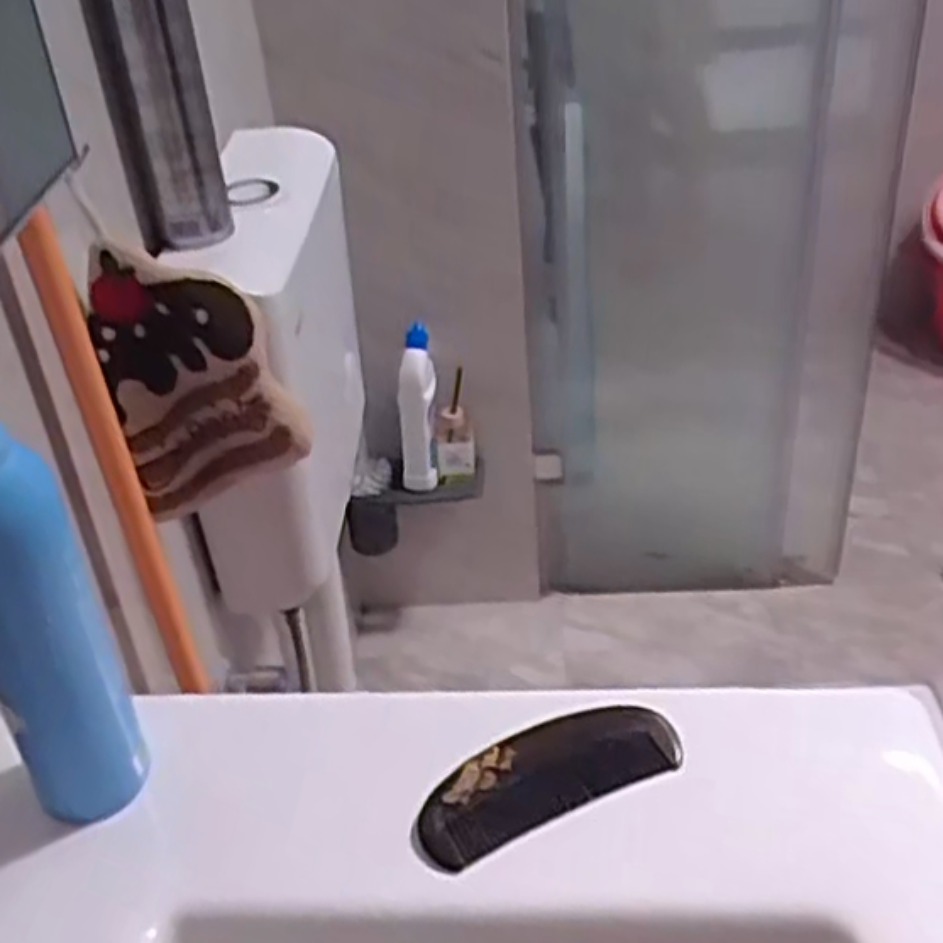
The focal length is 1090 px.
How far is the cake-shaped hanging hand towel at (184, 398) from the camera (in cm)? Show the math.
Opposite edges: (103, 240), (202, 505)
Physical span ≈ 21.2 cm
Span in the image = sqrt((202 - 103)^2 + (505 - 240)^2) = 283 px
Depth = focal length * physical span / span in the image = 1090 * 21.2 / 283 = 81.7 cm
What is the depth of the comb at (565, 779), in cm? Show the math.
Opposite edges: (416, 836), (666, 719)
Physical span ≈ 14.1 cm
Span in the image = sqrt((666 - 416)^2 + (836 - 719)^2) = 276 px
Depth = focal length * physical span / span in the image = 1090 * 14.1 / 276 = 55.7 cm
